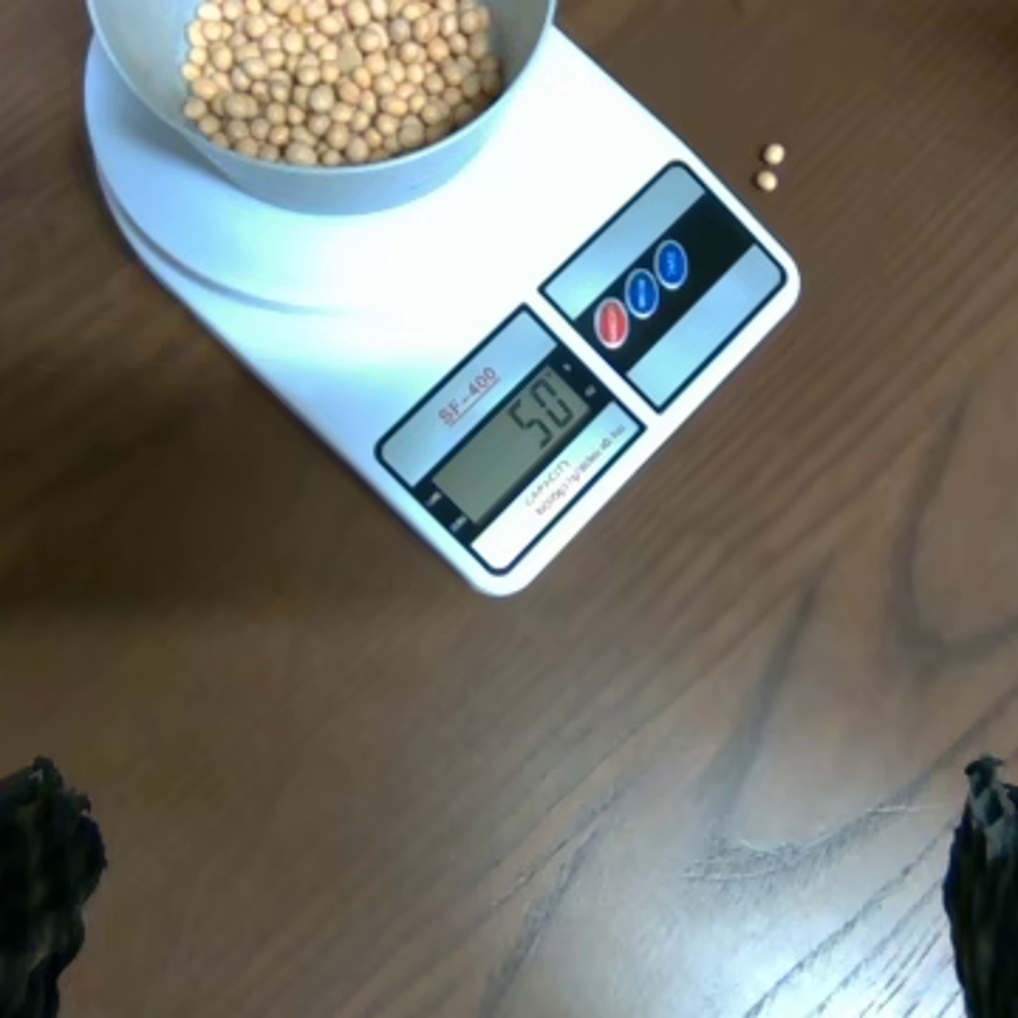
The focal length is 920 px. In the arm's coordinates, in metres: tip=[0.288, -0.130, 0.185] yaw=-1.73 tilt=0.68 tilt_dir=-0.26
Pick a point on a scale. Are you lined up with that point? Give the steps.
Scale: at (501, 326)
Going straight down, the gripper lands at: (470, 754)
Offset right in the picture ≈ 0.006 m
Offset up in the picture ≈ 0.129 m
Picture right, in the arm's axes = (cos(yaw), sin(yaw)) = (cos(-1.73), sin(-1.73)) = (-0.159, -0.987)
Picture up, in the arm's axes = (-sin(yaw), cos(yaw)) = (0.987, -0.159)
Move = offset right · picture right + offset up · picture up = 0.006 · (-0.159, -0.987) + 0.129 · (0.987, -0.159) = (0.126, -0.026) m
Target = tip + move = (0.288, -0.130) + (0.126, -0.026) = (0.414, -0.156) m
Distance to move = √(0.126² + (-0.026)²) = 0.129 m
Lined up (within 0.02 m)? 0.129 ≥ 0.02, so no
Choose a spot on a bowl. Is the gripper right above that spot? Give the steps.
Bowl: at (383, 182)
Going straight down, the gripper lands at: (470, 754)
Offset right in the picture ≈ -0.028 m
Offset up in the picture ≈ 0.143 m
Picture right, in the arm's axes = (cos(yaw), sin(yaw)) = (cos(-1.73), sin(-1.73)) = (-0.159, -0.987)
Picture up, in the arm's axes = (-sin(yaw), cos(yaw)) = (0.987, -0.159)
Move = offset right · picture right + offset up · picture up = -0.028 · (-0.159, -0.987) + 0.143 · (0.987, -0.159) = (0.146, 0.005) m
Target = tip + move = (0.288, -0.130) + (0.146, 0.005) = (0.434, -0.125) m
Distance to move = √(0.146² + 0.005²) = 0.146 m
Lined up (within 0.02 m)? 0.146 ≥ 0.02, so no
